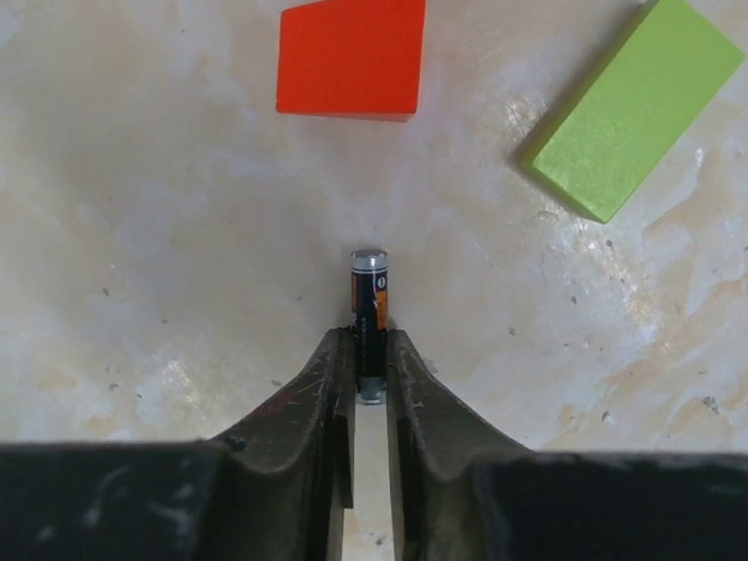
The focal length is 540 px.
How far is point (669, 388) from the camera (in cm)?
15.5
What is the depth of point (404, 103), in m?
0.107
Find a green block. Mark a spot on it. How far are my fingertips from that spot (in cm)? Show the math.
Where the fingertips would meet: at (369, 342), depth ≈ 14.9 cm
Green block: at (604, 140), depth ≈ 12.7 cm
Ahead = object depth - fingertip depth = 12.7 - 14.9 = -2.2 cm
Right of the fingertips ≈ 5.7 cm
Down from the fingertips ≈ -5.1 cm
Straight-line distance = sqrt(ahead^2 + right^2 + down^2) = sqrt((-2.2)^2 + 5.7^2 + (-5.1)^2) = 8.0 cm
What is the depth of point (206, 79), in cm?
13.8
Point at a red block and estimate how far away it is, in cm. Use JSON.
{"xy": [352, 36], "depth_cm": 11.5}
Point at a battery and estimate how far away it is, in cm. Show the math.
Position in the image: (367, 258)
Edge pixels: (368, 249), (372, 403)
Apparent size = sqrt((372 - 368)^2 + (403 - 249)^2) = 154 px
Real size ≈ 4.3 cm
Distance = focal length * real size / apparent size = 540 * 4.3 / 154 = 15.1 cm
